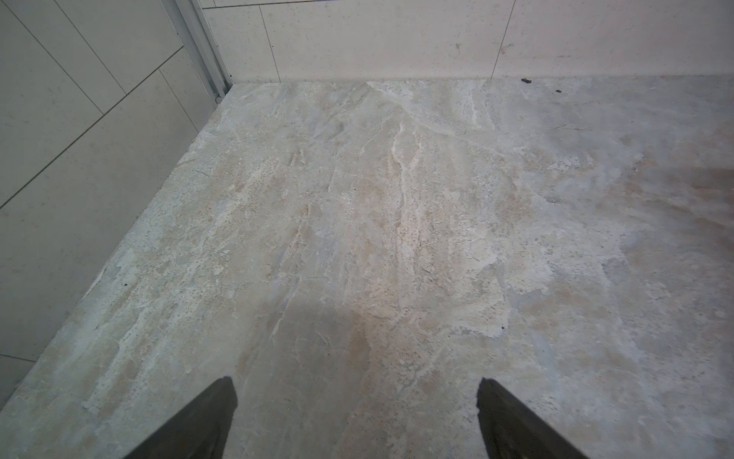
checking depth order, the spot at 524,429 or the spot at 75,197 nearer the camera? the spot at 524,429
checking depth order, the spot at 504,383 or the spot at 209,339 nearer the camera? the spot at 504,383
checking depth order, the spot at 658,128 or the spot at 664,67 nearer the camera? the spot at 658,128
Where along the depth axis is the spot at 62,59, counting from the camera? ~0.226 m
